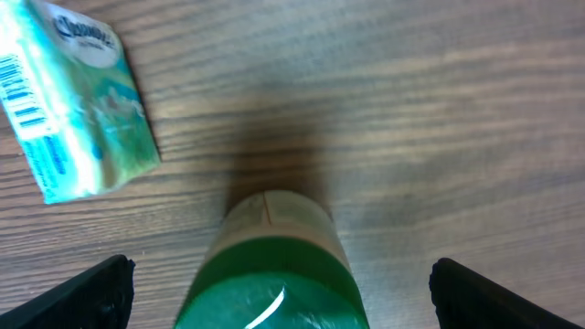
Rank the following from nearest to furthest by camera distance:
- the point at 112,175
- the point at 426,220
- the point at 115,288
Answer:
the point at 115,288, the point at 112,175, the point at 426,220

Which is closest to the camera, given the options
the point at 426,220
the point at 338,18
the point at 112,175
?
the point at 112,175

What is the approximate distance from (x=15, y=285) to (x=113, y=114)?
5.49 inches

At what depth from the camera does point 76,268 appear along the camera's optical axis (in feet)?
0.578

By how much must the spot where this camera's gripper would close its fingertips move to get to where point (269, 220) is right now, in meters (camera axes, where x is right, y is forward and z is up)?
(-0.008, 0.026, 0.011)

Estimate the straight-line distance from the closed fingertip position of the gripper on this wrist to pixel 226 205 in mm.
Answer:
83

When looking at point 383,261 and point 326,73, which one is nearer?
point 326,73

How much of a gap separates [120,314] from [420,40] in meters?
0.173

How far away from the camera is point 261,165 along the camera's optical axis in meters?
0.164

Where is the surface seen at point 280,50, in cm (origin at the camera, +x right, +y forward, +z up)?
(-0.5, 15.2, 5.8)

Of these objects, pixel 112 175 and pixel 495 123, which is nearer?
pixel 112 175

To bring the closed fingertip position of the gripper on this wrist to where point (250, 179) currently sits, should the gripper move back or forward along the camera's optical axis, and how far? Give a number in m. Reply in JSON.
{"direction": "forward", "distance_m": 0.071}

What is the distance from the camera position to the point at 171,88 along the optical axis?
0.156 m

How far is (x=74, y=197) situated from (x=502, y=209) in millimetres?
216

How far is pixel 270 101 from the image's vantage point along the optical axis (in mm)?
157

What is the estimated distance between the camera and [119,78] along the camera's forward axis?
0.451 ft

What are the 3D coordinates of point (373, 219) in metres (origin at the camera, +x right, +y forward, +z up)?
(0.048, 0.171, -0.033)

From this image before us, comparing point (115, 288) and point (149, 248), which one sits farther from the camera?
point (149, 248)

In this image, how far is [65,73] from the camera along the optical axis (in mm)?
108

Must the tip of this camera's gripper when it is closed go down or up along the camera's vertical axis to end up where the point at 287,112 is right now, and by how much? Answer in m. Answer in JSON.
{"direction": "up", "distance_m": 0.062}

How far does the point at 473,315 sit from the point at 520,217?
13.1 centimetres

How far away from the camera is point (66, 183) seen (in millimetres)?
112

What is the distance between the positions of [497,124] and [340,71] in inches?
3.60

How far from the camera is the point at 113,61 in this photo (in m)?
0.136

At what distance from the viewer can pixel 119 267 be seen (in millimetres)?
87

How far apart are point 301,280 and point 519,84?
0.159 metres

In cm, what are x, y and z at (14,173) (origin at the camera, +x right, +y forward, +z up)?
(-15.4, 16.4, -0.6)
